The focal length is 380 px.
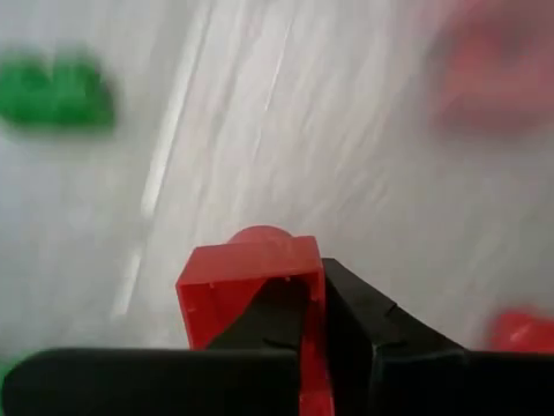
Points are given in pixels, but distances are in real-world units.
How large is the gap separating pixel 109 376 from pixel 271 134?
8.19 inches

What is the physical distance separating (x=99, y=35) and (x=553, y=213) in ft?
0.998

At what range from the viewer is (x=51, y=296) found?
0.745ft

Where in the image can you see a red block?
(249, 283)

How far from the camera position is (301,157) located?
232mm

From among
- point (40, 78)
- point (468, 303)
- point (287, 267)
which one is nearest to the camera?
point (287, 267)

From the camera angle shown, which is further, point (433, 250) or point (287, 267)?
point (433, 250)

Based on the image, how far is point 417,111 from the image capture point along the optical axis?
23.4cm

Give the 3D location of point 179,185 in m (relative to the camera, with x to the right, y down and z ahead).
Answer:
(-0.061, -0.014, 0.231)

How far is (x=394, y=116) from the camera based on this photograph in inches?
9.20

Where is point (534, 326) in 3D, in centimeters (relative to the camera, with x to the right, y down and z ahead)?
(15.6, 7.1, 22.8)

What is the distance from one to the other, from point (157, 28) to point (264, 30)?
0.068 metres

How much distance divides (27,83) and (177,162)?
91mm

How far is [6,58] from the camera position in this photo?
232mm

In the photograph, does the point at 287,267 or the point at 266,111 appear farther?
the point at 266,111

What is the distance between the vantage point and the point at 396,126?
233mm

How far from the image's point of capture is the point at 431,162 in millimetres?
233

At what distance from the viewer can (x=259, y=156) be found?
0.232 meters
